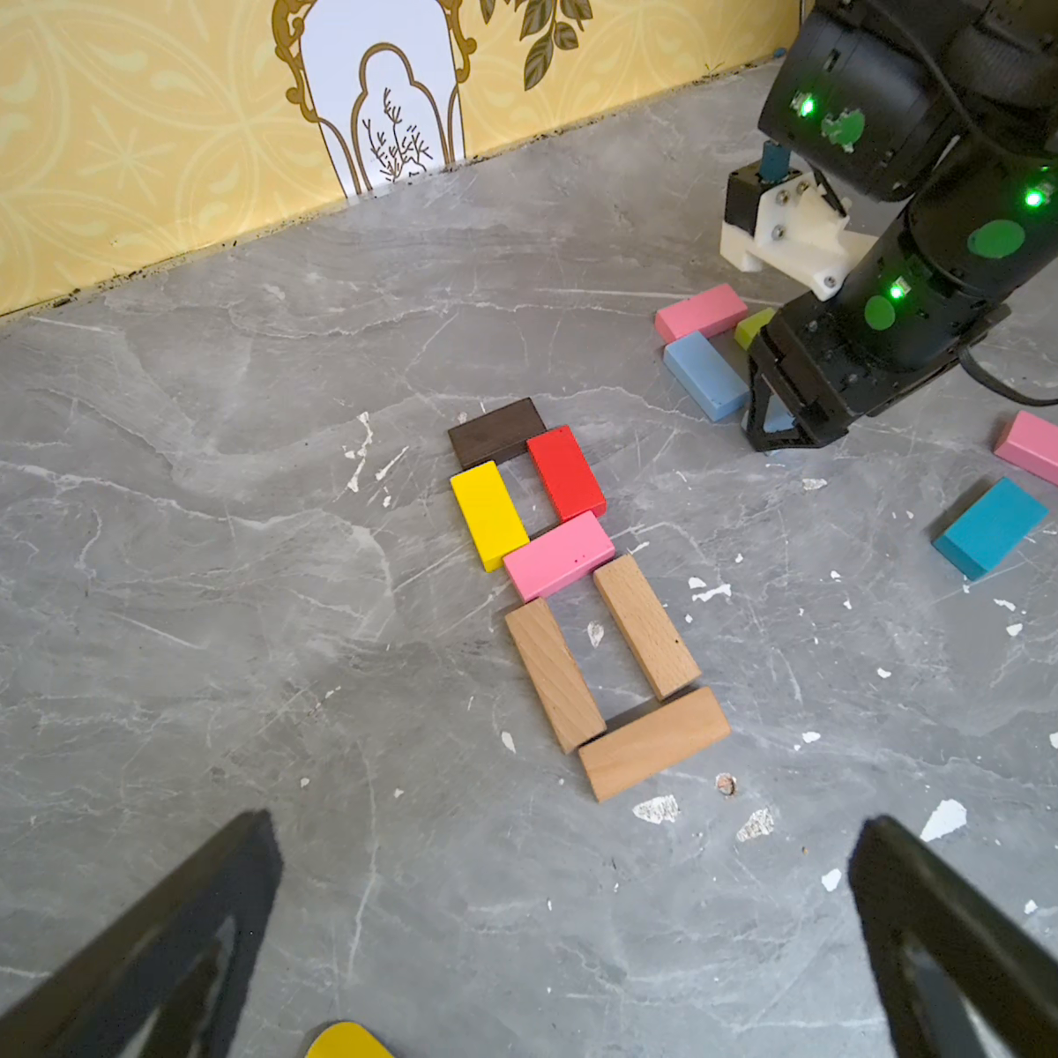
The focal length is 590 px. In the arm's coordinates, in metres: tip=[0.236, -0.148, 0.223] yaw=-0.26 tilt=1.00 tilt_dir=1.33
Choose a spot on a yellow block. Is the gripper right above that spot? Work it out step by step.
Yellow block: at (480, 490)
Spot straight below the gripper: (567, 868)
Error right in the picture ≈ -0.051 m
Error up in the picture ≈ 0.189 m
Picture right, in the arm's axes = (cos(yaw), sin(yaw)) = (cos(-0.26), sin(-0.26)) = (0.966, -0.257)
Picture up, in the arm's axes = (-sin(yaw), cos(yaw)) = (0.257, 0.966)
Move = error right × picture right + error up × picture up = -0.051 × (0.966, -0.257) + 0.189 × (0.257, 0.966) = (-0.001, 0.196) m
Target = tip + move = (0.236, -0.148) + (-0.001, 0.196) = (0.235, 0.048) m
Length of the move = √((-0.001)² + 0.196²) = 0.196 m
Lined up (within 0.02 m)? 0.196 ≥ 0.02, so no
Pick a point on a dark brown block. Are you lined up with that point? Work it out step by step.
Dark brown block: at (487, 438)
Spot straight below the gripper: (567, 868)
Error right in the picture ≈ -0.049 m
Error up in the picture ≈ 0.226 m
Picture right, in the arm's axes = (cos(yaw), sin(yaw)) = (cos(-0.26), sin(-0.26)) = (0.966, -0.257)
Picture up, in the arm's axes = (-sin(yaw), cos(yaw)) = (0.257, 0.966)
Move = error right × picture right + error up × picture up = -0.049 × (0.966, -0.257) + 0.226 × (0.257, 0.966) = (0.011, 0.231) m
Target = tip + move = (0.236, -0.148) + (0.011, 0.231) = (0.247, 0.083) m
Length of the move = √(0.011² + 0.231²) = 0.231 m
Lined up (within 0.02 m)? 0.231 ≥ 0.02, so no
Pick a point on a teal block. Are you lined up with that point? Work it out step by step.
Teal block: at (1003, 516)
Spot straight below the gripper: (567, 868)
Error right in the picture ≈ 0.252 m
Error up in the picture ≈ 0.164 m
Picture right, in the arm's axes = (cos(yaw), sin(yaw)) = (cos(-0.26), sin(-0.26)) = (0.966, -0.257)
Picture up, in the arm's axes = (-sin(yaw), cos(yaw)) = (0.257, 0.966)
Move = error right × picture right + error up × picture up = 0.252 × (0.966, -0.257) + 0.164 × (0.257, 0.966) = (0.286, 0.094) m
Target = tip + move = (0.236, -0.148) + (0.286, 0.094) = (0.522, -0.054) m
Length of the move = √(0.286² + 0.094²) = 0.301 m
Lined up (within 0.02 m)? 0.301 ≥ 0.02, so no
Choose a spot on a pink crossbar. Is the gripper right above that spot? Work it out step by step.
Pink crossbar: at (716, 310)
Spot straight below the gripper: (567, 868)
Error right in the picture ≈ 0.110 m
Error up in the picture ≈ 0.324 m
Picture right, in the arm's axes = (cos(yaw), sin(yaw)) = (cos(-0.26), sin(-0.26)) = (0.966, -0.257)
Picture up, in the arm's axes = (-sin(yaw), cos(yaw)) = (0.257, 0.966)
Move = error right × picture right + error up × picture up = 0.110 × (0.966, -0.257) + 0.324 × (0.257, 0.966) = (0.190, 0.285) m
Target = tip + move = (0.236, -0.148) + (0.190, 0.285) = (0.426, 0.137) m
Length of the move = √(0.190² + 0.285²) = 0.343 m
Lined up (within 0.02 m)? 0.343 ≥ 0.02, so no
